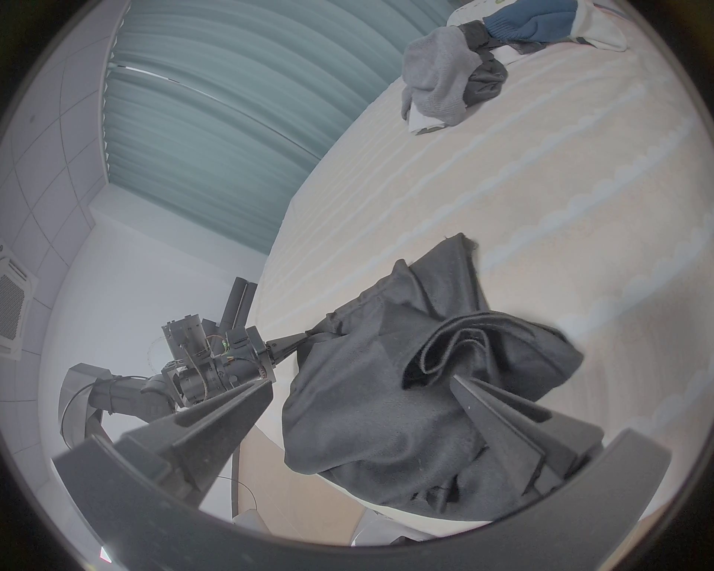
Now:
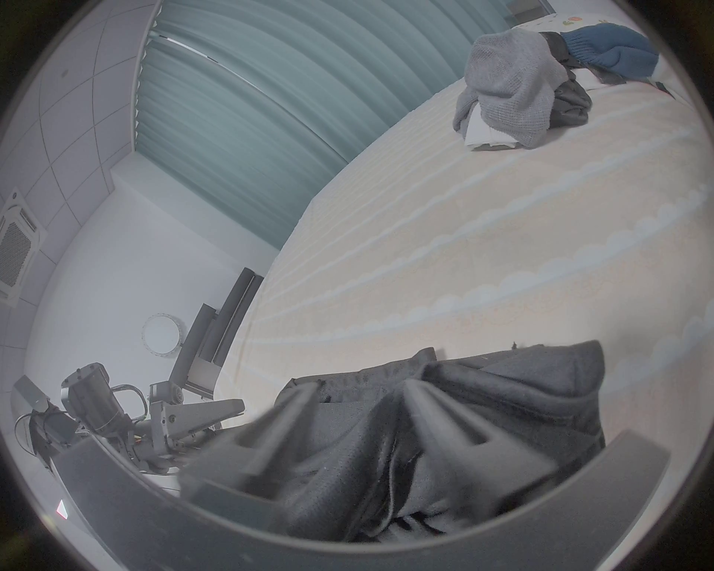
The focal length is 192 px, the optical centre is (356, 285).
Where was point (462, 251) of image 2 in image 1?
[410, 205]
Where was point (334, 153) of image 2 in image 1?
[306, 153]
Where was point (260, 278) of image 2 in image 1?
[253, 284]
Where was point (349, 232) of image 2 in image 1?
[332, 215]
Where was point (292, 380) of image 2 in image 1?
[307, 332]
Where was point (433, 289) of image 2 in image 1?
[395, 232]
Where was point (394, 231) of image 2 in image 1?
[366, 205]
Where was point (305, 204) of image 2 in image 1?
[285, 205]
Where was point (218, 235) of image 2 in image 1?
[206, 250]
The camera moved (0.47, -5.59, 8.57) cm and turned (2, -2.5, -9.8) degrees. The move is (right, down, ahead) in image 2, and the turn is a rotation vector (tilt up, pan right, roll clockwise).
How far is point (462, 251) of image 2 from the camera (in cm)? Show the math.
Same point in image 1: (410, 205)
Lens distortion: too large to triangulate
Depth by eye: about 16.2 cm
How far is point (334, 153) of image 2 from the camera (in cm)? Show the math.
Same point in image 1: (306, 153)
Lens distortion: too large to triangulate
Depth by eye: about 127.9 cm
